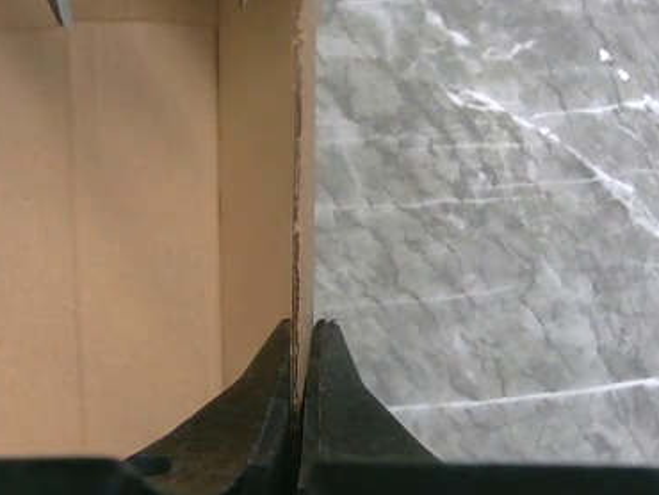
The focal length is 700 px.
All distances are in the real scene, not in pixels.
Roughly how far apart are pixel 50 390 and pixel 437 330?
0.435ft

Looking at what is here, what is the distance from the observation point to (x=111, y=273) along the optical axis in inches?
8.86

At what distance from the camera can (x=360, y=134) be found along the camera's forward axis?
24.1cm

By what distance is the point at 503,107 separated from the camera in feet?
0.819

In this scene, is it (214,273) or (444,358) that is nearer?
(214,273)

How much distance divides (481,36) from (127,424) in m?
0.179

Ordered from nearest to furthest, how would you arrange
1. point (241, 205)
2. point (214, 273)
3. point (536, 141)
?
1. point (241, 205)
2. point (214, 273)
3. point (536, 141)

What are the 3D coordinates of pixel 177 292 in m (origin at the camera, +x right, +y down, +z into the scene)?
(-0.050, 0.015, 0.230)

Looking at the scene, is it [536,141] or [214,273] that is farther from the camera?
[536,141]

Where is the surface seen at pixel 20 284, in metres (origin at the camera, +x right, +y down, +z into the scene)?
(-0.097, 0.011, 0.220)

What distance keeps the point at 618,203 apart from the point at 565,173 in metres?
0.025

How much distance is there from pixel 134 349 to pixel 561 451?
164 millimetres

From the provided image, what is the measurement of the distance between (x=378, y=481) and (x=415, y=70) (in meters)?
0.223

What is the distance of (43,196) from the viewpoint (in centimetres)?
21.9

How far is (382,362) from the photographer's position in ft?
0.822

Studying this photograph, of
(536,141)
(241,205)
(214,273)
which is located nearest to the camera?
(241,205)

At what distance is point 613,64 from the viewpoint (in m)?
0.255

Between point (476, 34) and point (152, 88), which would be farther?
point (476, 34)

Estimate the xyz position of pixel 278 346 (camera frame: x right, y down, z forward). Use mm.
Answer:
(-9, 18, 125)

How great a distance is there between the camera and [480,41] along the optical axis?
24.6 centimetres

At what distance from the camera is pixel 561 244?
10.18 inches

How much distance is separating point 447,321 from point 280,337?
0.437ft

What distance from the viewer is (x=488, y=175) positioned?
0.251m
